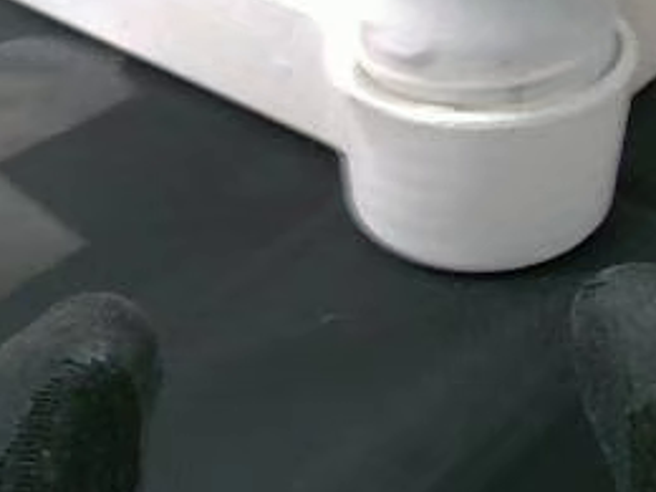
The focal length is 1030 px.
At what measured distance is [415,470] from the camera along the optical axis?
0.16 meters

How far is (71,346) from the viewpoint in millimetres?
85

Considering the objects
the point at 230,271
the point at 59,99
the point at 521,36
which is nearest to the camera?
the point at 521,36

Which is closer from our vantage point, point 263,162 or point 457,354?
point 457,354

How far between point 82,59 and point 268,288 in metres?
0.11

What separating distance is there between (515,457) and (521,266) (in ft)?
0.12

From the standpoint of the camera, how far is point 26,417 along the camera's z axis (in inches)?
2.94

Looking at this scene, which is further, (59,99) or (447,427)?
(59,99)

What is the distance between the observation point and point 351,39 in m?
0.18

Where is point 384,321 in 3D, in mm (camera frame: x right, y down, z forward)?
(10, 14, 185)

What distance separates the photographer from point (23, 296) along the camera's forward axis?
0.639 feet

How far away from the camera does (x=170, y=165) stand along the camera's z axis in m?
0.23

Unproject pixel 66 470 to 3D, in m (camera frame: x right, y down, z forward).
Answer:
(-0.019, 0.016, 0.073)

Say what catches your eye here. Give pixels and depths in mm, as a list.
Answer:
- socket (485, 134): 165 mm

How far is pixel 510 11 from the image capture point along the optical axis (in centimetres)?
15.7

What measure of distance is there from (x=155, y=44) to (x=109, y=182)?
0.04 meters

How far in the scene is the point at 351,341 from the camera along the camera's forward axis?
182mm

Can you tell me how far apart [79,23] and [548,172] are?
0.486 ft
